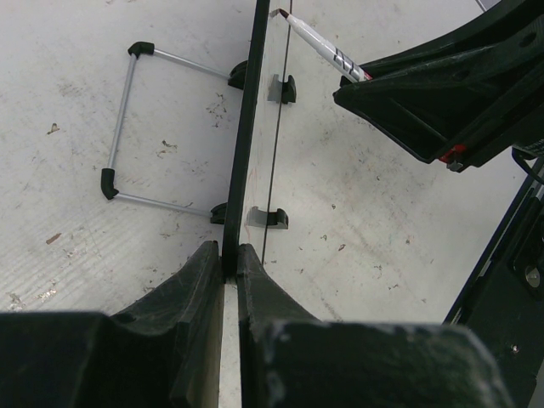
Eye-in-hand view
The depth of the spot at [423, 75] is 0.23 m.
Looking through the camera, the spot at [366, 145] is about 0.45 m away.
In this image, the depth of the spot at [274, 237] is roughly 0.37 m.
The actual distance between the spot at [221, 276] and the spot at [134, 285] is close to 0.20 m.
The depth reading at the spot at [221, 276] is 0.13 m.
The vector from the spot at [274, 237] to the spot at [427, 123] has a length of 0.18 m.
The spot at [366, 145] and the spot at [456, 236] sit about 0.17 m from each other.
